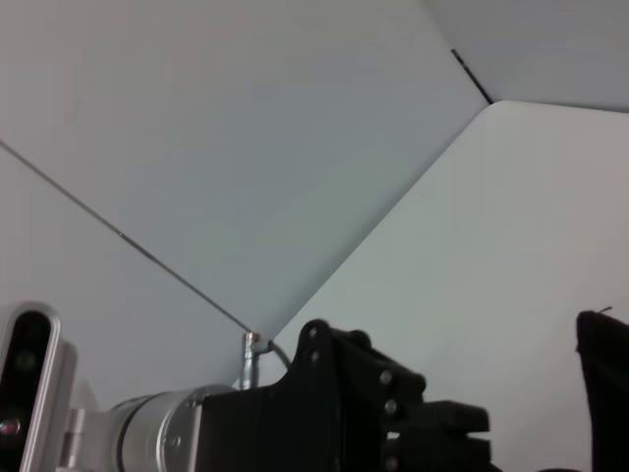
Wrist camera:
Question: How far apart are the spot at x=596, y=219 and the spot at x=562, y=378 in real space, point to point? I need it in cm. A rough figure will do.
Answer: 15 cm.

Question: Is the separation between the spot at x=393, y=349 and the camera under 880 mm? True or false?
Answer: True.

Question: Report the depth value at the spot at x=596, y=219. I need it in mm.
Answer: 498 mm.

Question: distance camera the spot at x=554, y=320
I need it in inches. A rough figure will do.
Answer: 18 in.

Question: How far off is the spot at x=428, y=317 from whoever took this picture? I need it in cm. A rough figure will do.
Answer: 55 cm.

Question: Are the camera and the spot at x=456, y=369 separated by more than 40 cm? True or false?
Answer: True.

